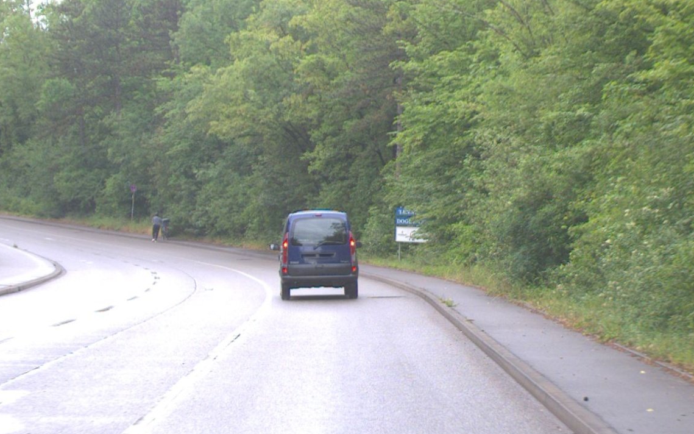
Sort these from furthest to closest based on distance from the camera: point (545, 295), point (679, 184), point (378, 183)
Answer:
1. point (378, 183)
2. point (545, 295)
3. point (679, 184)

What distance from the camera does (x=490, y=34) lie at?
6292 centimetres

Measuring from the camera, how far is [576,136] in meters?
43.5

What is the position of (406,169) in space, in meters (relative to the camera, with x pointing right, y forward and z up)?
(1.91, 67.61, 1.52)

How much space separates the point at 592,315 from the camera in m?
30.2

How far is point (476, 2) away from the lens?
209ft

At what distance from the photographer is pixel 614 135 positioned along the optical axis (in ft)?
126

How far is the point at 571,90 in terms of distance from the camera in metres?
43.0

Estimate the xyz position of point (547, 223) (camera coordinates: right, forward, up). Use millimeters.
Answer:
(3610, 37552, -118)

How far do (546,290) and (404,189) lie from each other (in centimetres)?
3824

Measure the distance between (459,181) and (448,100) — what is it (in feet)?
8.12

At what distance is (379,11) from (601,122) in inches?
1459

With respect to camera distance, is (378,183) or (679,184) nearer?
(679,184)

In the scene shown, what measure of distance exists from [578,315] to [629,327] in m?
5.62

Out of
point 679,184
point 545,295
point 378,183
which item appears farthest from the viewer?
point 378,183

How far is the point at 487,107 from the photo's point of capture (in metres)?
54.8

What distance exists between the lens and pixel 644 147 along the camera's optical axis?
3453 cm

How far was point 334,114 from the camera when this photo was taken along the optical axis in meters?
79.4

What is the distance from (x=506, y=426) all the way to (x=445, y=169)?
5210 centimetres

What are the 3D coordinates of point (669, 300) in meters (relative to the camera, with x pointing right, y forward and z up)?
(3.82, 24.64, -0.97)

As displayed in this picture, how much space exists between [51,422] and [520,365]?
717cm
